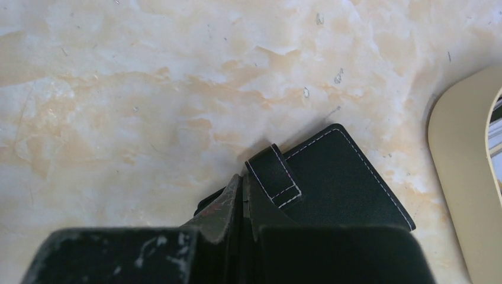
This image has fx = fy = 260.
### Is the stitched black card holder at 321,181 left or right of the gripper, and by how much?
About 4.5 cm to the right.

